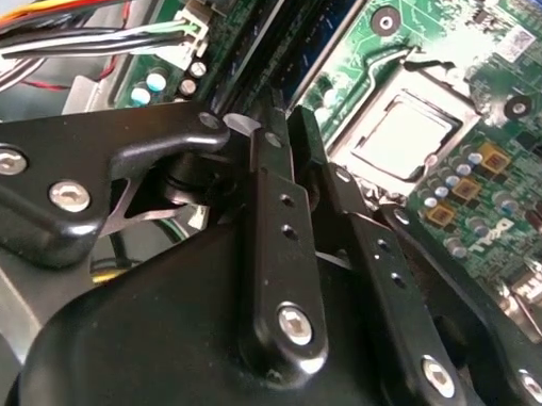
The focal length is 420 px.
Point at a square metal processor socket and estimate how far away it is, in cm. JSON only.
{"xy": [404, 129], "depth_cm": 18.5}
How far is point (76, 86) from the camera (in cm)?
18.8
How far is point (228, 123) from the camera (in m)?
0.128
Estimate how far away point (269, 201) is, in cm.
9.3
